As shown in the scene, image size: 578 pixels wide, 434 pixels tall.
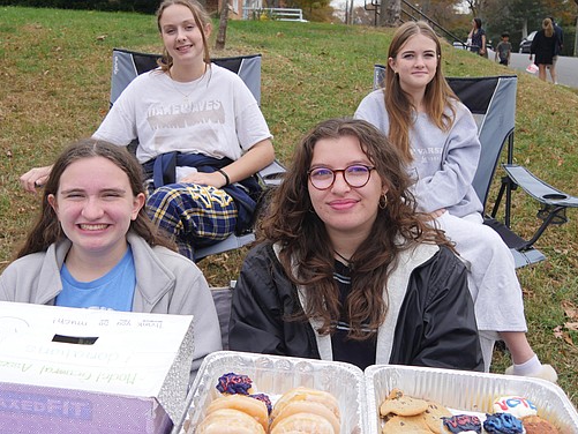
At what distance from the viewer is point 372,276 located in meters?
1.77

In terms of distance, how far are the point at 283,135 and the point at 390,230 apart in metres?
4.73

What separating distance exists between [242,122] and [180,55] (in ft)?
1.40

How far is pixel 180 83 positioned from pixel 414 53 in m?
1.13

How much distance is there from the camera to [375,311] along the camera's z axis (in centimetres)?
173

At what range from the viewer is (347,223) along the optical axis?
5.65 feet

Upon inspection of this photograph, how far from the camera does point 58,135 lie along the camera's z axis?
20.2 ft

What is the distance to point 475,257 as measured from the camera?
2.38 metres

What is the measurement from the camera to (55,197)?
183cm

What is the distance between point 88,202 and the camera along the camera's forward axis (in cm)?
171

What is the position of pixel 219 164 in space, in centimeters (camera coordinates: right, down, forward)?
(-33, -25, 295)

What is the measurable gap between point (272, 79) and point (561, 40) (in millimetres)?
7921

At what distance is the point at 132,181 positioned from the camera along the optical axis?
1.88 metres

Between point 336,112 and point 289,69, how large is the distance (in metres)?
1.92

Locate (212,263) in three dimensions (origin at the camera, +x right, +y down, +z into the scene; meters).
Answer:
(-0.52, 0.32, 4.22)

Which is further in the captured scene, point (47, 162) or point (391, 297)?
point (47, 162)

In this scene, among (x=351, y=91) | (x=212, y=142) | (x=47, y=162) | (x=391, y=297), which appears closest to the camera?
(x=391, y=297)

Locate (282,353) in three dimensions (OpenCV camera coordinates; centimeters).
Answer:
(-2, 39, 178)

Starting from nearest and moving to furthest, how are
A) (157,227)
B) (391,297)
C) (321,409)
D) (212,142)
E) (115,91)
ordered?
(321,409) → (391,297) → (157,227) → (212,142) → (115,91)

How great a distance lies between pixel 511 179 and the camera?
3.35 meters

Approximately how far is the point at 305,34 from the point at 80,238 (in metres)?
11.8

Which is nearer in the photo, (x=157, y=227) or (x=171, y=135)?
(x=157, y=227)

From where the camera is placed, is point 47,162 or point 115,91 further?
point 47,162
